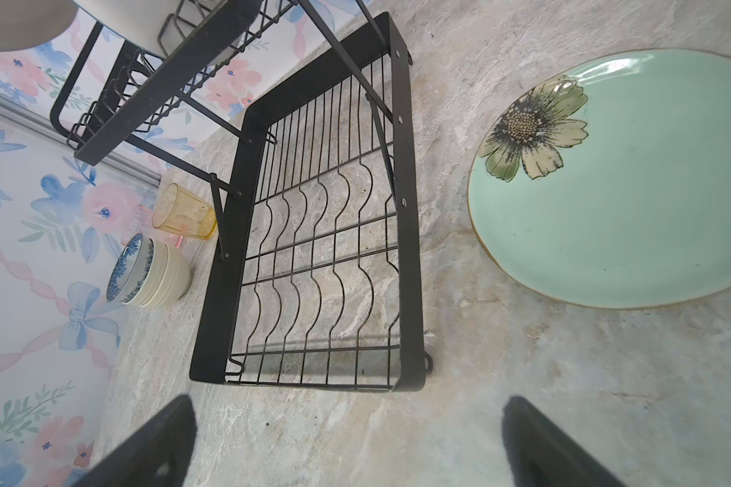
Which side should I shove the plate at (646, 183) from, right or left, so it slides out of the frame across the closer side edge?
[A] left [B] right
Answer: [A] left
Which way should the plate at (646, 183) be pushed to move it toward the nearest side edge of the photo, left or right?
[A] left [B] right
Answer: [B] right
